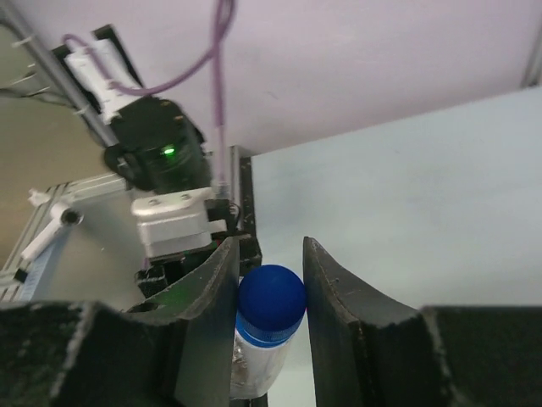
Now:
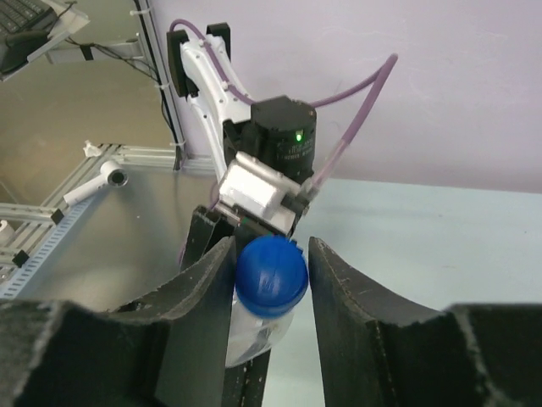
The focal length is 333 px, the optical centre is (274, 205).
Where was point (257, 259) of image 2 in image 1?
moved
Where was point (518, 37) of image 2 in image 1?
out of view
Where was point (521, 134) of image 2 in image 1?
[452, 45]
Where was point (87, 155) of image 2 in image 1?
[36, 204]
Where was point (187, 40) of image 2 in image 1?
[70, 52]
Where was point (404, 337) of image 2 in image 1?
on the gripper
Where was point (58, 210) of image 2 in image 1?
[20, 270]
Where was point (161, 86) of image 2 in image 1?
[79, 111]
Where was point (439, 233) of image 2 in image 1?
[400, 169]
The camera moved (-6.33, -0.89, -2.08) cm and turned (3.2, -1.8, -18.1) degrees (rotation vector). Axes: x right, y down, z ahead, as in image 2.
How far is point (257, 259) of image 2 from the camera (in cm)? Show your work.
In image 1: it moved, so can't triangulate
Estimated depth ≈ 13.5 cm
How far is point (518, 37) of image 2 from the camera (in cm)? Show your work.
In image 1: out of view, so can't triangulate
Estimated depth ≈ 62.4 cm
